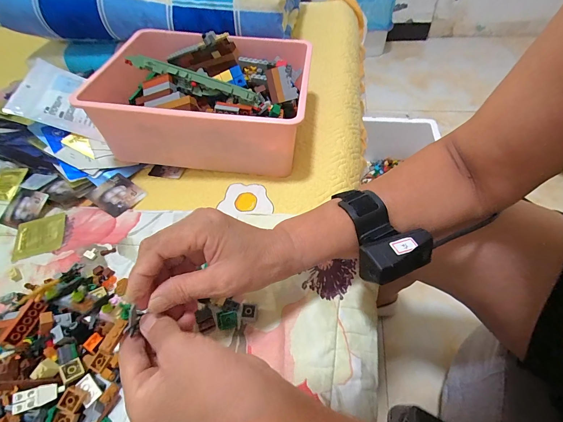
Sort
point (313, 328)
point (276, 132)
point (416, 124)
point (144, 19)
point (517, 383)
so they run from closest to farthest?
point (313, 328) < point (276, 132) < point (517, 383) < point (144, 19) < point (416, 124)

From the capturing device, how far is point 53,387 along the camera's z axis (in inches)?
10.11

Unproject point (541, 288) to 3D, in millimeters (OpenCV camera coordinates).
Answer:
(313, 93, 344)

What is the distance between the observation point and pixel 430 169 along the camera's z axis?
286 millimetres

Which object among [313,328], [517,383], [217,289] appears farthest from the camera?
[517,383]

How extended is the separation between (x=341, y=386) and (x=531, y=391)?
1.082ft

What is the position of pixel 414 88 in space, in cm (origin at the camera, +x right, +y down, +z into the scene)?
(68.7, -63.1, 147.4)

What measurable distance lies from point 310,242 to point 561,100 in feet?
0.706

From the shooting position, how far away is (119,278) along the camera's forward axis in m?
0.346

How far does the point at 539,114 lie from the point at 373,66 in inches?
59.22

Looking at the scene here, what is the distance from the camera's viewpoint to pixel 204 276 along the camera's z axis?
0.222 metres

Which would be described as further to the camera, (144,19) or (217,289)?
(144,19)

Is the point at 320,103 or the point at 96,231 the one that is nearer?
the point at 96,231

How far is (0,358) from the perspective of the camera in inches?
11.24

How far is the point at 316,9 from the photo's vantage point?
82.5cm

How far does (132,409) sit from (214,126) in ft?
0.992

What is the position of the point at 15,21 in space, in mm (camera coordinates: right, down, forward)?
(-499, -356, 536)

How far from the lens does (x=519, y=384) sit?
0.404 m

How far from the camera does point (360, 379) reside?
0.269 metres

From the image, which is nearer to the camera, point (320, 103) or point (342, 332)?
point (342, 332)

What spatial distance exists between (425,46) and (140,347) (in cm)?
200.9

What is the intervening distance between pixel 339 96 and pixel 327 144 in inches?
5.85

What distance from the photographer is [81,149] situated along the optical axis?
0.446 m
